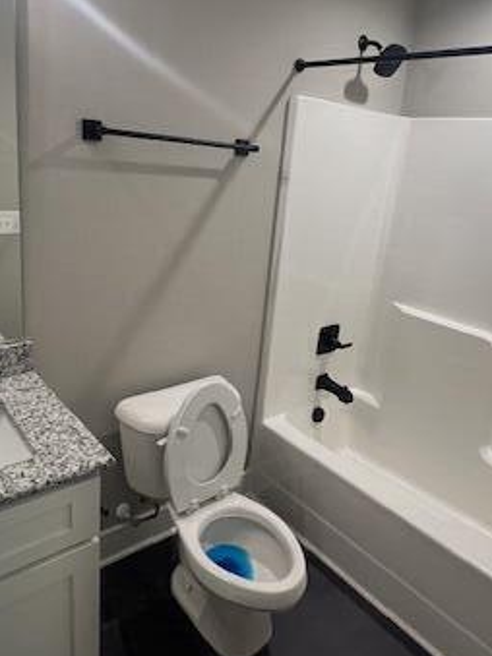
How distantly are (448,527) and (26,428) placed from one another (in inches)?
58.7

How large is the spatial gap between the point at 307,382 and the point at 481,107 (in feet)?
4.77

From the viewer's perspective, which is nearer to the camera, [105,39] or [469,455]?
[105,39]

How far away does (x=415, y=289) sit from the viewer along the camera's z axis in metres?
2.35

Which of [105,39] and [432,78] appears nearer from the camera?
[105,39]

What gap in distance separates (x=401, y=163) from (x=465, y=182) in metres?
0.33

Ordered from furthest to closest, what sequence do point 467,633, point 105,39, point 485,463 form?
point 485,463
point 467,633
point 105,39

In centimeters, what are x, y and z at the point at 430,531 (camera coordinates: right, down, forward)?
(64, 69, 178)

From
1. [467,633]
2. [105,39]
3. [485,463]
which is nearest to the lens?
[105,39]

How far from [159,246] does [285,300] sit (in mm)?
665

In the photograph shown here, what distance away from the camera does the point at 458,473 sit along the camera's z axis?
7.38 feet

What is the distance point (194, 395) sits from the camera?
1.71 m

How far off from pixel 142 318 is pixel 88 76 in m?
0.81

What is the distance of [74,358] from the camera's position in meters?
1.68

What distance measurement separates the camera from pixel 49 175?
1454 millimetres

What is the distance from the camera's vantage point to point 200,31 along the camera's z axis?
1622 millimetres

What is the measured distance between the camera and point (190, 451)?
70.0 inches

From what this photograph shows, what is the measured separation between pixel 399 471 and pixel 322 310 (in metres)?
0.86

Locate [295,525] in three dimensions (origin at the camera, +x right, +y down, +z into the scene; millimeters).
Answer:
(216, 872, 2272)

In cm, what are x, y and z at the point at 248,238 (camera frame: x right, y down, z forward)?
(1, -37, 201)

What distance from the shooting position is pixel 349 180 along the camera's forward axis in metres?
2.21

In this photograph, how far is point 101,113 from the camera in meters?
1.50
